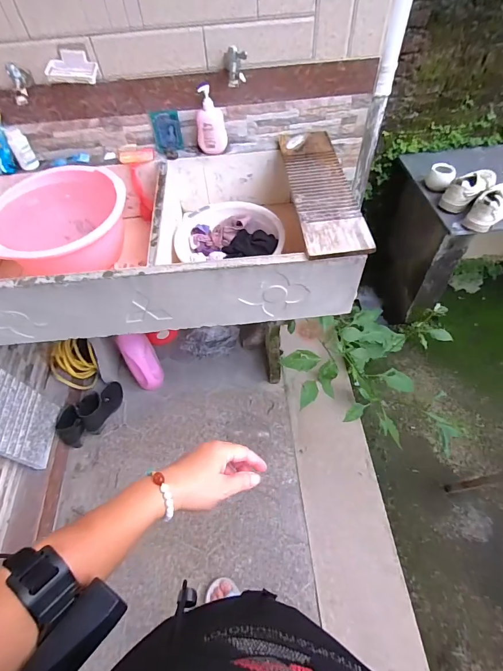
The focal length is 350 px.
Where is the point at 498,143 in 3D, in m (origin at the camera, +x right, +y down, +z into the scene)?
(1.101, -0.853, 1.579)

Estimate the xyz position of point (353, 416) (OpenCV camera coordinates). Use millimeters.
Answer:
(325, 257, 1131)

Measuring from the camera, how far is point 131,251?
4.064 ft

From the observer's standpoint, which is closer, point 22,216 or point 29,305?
point 29,305

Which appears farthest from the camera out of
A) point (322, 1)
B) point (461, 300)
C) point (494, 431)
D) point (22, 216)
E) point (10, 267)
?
point (461, 300)

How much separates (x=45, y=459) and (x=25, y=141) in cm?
109.4

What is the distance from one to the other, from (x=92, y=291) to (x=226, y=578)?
0.986m

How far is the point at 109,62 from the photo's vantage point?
101.6 cm

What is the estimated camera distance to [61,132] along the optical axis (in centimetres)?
117.3

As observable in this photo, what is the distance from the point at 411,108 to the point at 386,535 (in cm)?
162.9

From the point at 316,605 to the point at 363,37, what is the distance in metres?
1.706

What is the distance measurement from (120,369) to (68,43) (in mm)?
1139

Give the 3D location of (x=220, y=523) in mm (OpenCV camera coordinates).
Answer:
(-112, 671, 1266)

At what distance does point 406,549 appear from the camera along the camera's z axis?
127.3 centimetres

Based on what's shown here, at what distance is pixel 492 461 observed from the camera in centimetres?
145.3

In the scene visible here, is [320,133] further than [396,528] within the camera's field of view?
No

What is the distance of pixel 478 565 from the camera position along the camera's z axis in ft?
4.069

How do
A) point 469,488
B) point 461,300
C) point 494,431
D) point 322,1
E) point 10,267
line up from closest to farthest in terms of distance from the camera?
point 322,1 < point 10,267 < point 469,488 < point 494,431 < point 461,300

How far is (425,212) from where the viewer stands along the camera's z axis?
1.524m

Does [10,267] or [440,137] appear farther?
[440,137]

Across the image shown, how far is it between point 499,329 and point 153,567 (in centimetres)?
181.5

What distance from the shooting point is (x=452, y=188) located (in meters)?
1.269

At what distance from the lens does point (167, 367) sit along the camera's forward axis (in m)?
1.638
